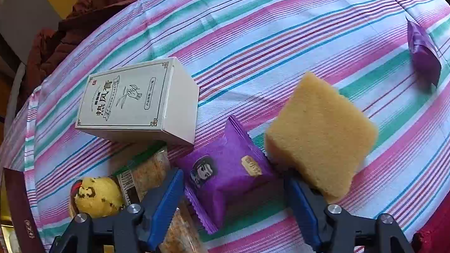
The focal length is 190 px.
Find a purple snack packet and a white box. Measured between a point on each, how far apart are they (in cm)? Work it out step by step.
Purple snack packet: pixel (228, 169), depth ≈ 10.8 cm
White box: pixel (137, 100), depth ≈ 11.5 cm
Difference across the image ≈ 7.3 cm
Depth difference = 11.5 - 10.8 = 0.7 cm
Distance = √(difference across the image² + depth difference²) = √(7.3² + 0.7²) = 7.3 cm
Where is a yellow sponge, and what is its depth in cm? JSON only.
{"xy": [320, 134], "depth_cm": 10.0}
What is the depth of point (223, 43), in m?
0.177
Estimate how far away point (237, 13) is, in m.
0.188
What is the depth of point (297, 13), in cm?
17.4
